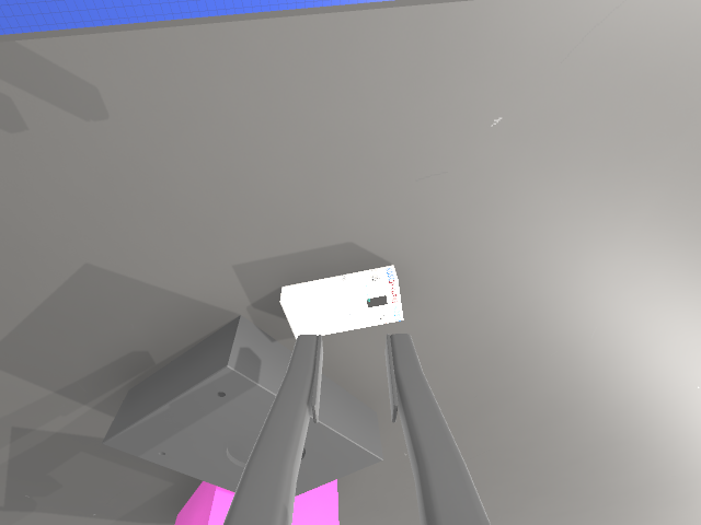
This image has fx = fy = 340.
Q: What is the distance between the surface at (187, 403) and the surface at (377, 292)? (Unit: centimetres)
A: 11.9
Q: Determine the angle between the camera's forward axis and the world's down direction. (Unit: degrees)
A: 36
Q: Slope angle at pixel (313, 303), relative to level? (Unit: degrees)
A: 1
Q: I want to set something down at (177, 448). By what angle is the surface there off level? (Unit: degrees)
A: 0
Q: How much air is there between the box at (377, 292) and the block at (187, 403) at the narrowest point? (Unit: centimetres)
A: 2.0
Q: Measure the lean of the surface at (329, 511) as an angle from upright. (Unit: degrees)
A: 0
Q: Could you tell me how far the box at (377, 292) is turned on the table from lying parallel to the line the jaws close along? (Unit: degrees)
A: 10
